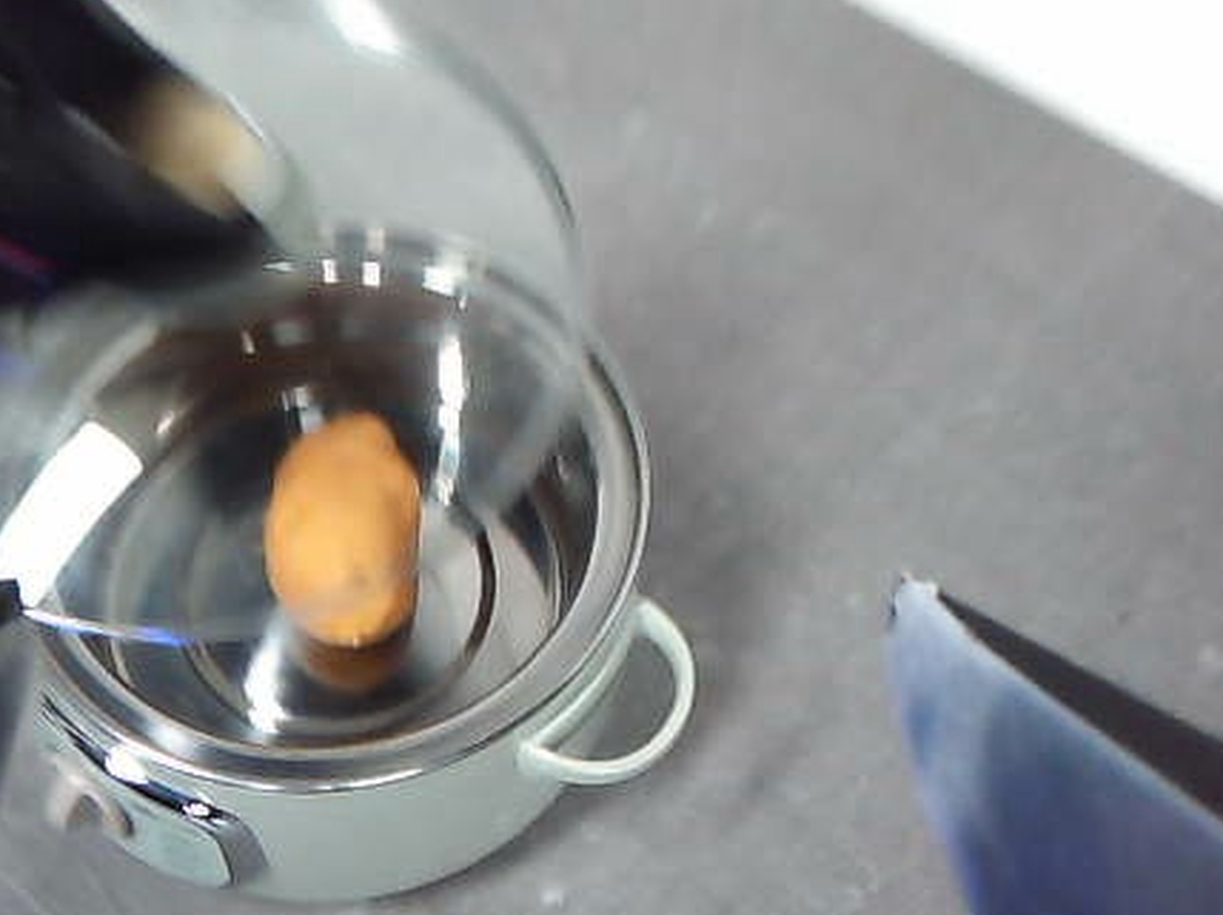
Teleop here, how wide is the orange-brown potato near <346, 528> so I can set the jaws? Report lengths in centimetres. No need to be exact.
Roughly 6 cm.
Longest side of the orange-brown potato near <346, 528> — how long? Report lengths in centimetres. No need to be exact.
Roughly 9 cm.
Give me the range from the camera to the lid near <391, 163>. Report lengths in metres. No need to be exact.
Roughly 0.76 m.
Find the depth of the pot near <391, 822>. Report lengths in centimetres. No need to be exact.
Roughly 43 cm.
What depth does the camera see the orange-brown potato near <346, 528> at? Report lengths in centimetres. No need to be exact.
Roughly 49 cm.
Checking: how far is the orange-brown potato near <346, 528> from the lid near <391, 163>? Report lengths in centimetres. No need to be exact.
Roughly 32 cm.
